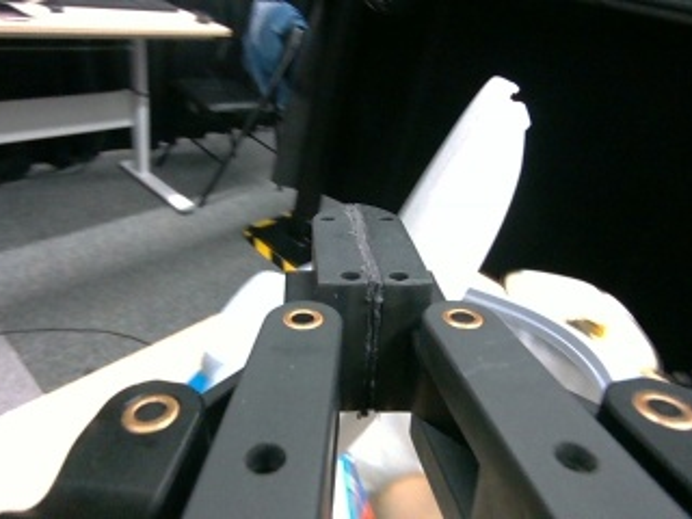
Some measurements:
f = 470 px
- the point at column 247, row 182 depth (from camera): 2.31 meters.
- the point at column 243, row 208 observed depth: 2.10 meters.
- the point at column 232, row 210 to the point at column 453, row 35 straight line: 1.14 meters.
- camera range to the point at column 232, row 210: 2.06 meters.
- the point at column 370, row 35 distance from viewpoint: 1.58 meters.
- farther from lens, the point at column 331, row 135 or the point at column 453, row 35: The point at column 331, row 135.
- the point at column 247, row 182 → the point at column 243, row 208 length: 0.26 meters.
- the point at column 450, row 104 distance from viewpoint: 1.49 meters.
